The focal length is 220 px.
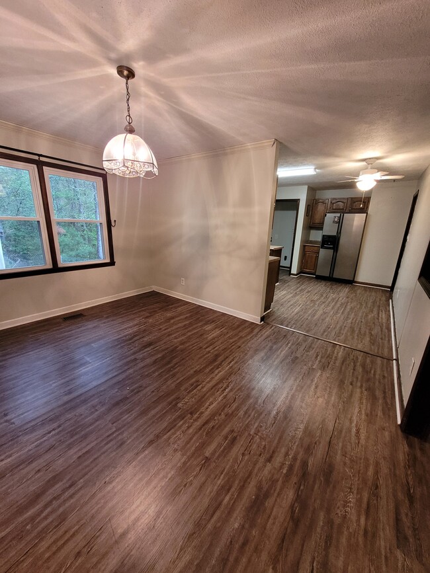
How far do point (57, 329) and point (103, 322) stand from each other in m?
0.57

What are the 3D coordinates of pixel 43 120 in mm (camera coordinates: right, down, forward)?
(-2011, -1945, 2596)

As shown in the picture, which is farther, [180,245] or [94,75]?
[180,245]

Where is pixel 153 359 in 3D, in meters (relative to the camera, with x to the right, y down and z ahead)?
(-0.70, 0.82, 2.50)

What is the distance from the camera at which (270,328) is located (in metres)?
3.30

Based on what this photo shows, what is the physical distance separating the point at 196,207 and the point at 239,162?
40.5 inches

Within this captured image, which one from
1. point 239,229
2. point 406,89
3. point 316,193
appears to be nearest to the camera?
point 406,89

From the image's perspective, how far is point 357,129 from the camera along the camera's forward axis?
7.96 feet

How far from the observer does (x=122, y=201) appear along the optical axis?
4.02 m

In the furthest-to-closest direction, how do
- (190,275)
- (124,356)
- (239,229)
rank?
(190,275) > (239,229) > (124,356)

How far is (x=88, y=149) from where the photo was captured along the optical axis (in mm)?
3475

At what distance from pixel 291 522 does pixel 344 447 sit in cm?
67

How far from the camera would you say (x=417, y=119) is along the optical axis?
2141mm

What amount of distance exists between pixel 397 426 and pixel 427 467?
1.03 ft

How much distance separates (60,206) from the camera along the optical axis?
3.35 m

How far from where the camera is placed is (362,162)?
3689mm

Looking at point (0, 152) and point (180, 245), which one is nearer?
point (0, 152)

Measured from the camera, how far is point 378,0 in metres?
1.06

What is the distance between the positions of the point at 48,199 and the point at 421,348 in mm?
4565

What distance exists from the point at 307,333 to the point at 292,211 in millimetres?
5268

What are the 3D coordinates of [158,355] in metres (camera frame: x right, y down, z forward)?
(-0.66, 0.80, 2.58)

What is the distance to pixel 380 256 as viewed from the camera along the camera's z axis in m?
5.40

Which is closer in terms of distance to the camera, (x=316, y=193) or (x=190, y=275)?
(x=190, y=275)
